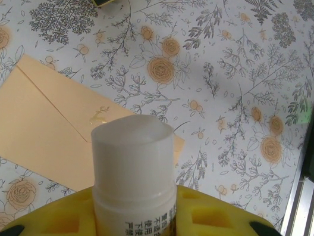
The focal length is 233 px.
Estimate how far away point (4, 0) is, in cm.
27.3
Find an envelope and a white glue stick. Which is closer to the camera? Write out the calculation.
Envelope: pixel (42, 131), depth ≈ 25.0 cm
White glue stick: pixel (133, 167), depth ≈ 5.7 cm
Comparison: 5.7 < 25.0
Closer: white glue stick
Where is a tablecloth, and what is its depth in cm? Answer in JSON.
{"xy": [225, 59], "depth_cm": 35.3}
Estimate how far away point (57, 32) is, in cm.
28.3
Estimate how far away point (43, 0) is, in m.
0.29
